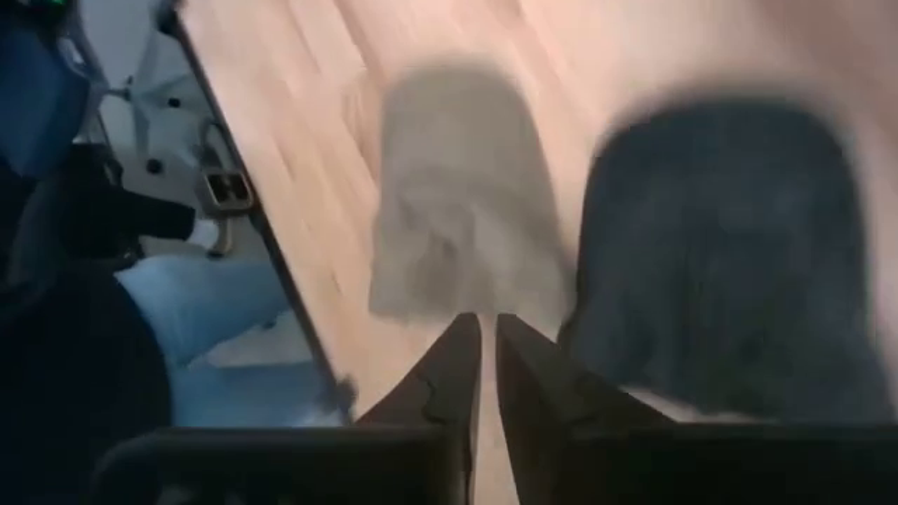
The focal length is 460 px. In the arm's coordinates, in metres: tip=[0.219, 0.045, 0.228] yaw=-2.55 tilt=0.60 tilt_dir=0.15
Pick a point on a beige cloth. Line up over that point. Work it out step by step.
Beige cloth: at (469, 258)
Going straight down, the gripper lands at: (632, 257)
Error right in the image ≈ -0.098 m
Error up in the image ≈ -0.005 m
Image right, in the arm's axes = (cos(yaw), sin(yaw)) = (cos(-2.55), sin(-2.55)) = (-0.830, -0.558)
Image up, in the arm's axes = (-sin(yaw), cos(yaw)) = (0.558, -0.830)
Move = error right × image right + error up × image up = -0.098 × (-0.830, -0.558) + (-0.005) × (0.558, -0.830) = (0.079, 0.059) m
Goal = tip + move = (0.219, 0.045) + (0.079, 0.059) = (0.298, 0.104) m
Distance to move = √(0.079² + 0.059²) = 0.099 m
Lined up before the move (within 0.02 m)? 0.099 ≥ 0.02, so no
